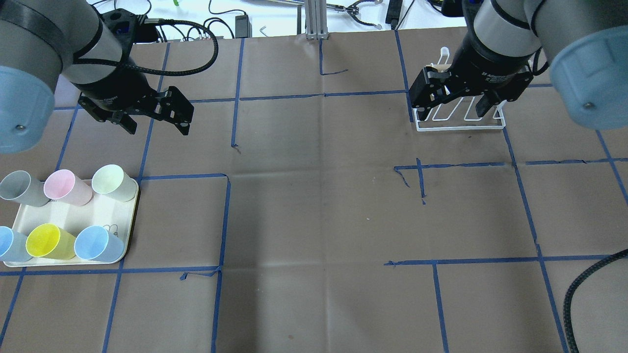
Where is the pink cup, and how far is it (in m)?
(62, 185), 0.861 m
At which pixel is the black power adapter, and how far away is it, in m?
(244, 28), 1.194 m
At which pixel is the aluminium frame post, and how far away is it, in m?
(315, 11), 0.975 m
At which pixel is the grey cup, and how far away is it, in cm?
(17, 186), 86.3 cm
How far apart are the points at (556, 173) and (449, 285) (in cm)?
39.8
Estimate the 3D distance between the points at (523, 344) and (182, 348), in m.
0.708
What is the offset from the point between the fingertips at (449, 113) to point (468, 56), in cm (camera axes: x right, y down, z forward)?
-3.5, -3.8, -14.5
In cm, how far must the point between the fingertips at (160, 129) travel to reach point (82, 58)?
21.3
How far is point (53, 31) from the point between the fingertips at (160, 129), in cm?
27.5
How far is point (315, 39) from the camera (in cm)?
105.8
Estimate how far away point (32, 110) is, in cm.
27.7
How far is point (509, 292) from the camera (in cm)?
74.1
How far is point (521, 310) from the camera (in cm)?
72.8
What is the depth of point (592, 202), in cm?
81.4
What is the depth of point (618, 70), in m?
0.215
